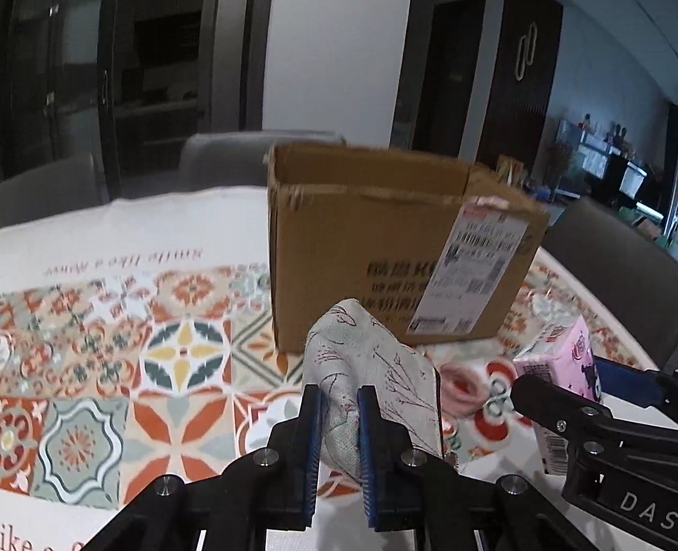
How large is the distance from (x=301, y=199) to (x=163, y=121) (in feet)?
10.759

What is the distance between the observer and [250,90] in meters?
1.188

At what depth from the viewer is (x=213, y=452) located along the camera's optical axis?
0.194m

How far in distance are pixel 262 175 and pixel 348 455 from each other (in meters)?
0.636

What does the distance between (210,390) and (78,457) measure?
0.427 ft

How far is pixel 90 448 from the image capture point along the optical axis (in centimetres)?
17.1

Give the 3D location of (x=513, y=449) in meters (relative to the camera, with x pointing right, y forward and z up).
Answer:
(0.143, 0.212, -0.138)

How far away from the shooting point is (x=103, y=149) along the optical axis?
1.188 m

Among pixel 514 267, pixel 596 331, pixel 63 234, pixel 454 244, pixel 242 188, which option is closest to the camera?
pixel 454 244

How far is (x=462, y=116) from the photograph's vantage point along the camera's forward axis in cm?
251.9

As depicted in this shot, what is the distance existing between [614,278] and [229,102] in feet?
5.009

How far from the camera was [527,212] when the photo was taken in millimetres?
233

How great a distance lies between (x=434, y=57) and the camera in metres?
2.771

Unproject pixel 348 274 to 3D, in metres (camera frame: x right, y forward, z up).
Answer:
(0.007, 0.238, 0.001)

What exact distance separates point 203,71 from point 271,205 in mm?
1560

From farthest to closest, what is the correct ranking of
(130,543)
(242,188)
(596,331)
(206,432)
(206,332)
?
(242,188), (596,331), (206,332), (206,432), (130,543)

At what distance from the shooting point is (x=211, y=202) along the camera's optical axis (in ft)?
1.849

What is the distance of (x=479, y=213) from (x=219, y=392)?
244 millimetres

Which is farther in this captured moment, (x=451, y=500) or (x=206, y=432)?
(x=206, y=432)

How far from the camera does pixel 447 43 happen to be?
8.234 feet

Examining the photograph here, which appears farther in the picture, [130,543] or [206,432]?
[206,432]

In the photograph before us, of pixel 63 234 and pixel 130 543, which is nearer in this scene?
pixel 130 543

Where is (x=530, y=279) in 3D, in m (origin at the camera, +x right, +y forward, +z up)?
(0.298, 0.449, 0.001)
